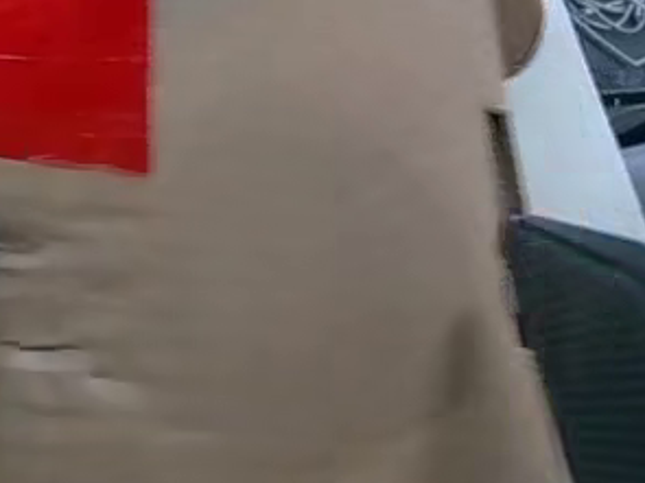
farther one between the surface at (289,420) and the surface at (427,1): surface at (427,1)
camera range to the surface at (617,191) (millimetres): 195
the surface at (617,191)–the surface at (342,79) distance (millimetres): 102
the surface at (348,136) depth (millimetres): 110
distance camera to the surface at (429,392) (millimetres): 101
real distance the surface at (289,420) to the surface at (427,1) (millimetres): 62
